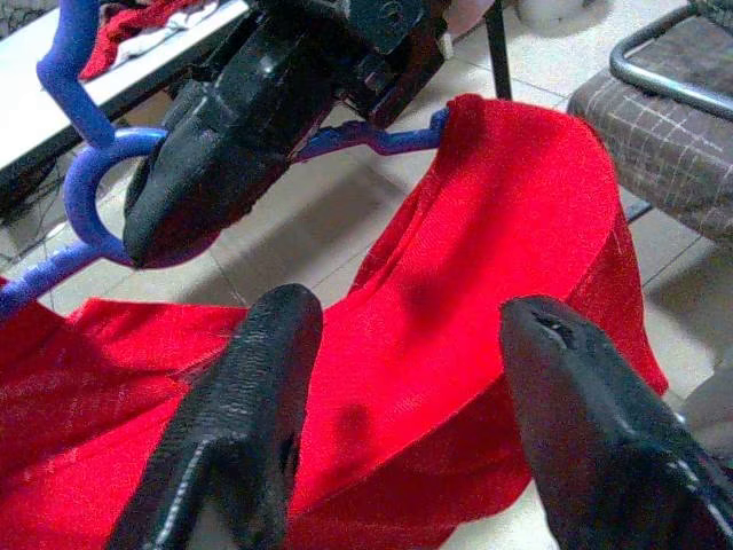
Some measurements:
<question>Looking at this photo, is the surface at (491, 206) or the surface at (719, 212) farther from where the picture was taken?
A: the surface at (491, 206) B: the surface at (719, 212)</question>
<answer>B</answer>
<question>Quick one: the surface at (450, 249) or the surface at (267, 444), which is farther out from the camera?
A: the surface at (450, 249) B: the surface at (267, 444)</question>
<answer>A</answer>
<question>Is the surface at (676, 319) less than 39cm out from the lens?
A: No B: Yes</question>
<answer>A</answer>
<question>Is the surface at (674, 482) less than 14cm away from where the picture was taken?
A: No B: Yes</question>
<answer>B</answer>
